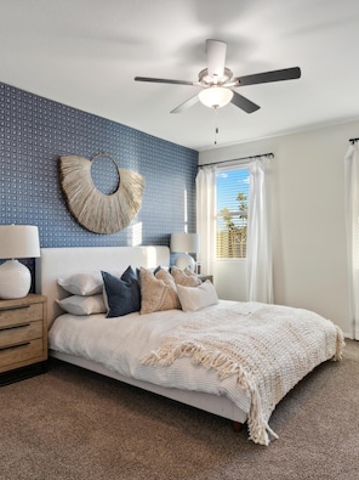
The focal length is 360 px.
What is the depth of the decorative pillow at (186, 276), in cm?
387.8
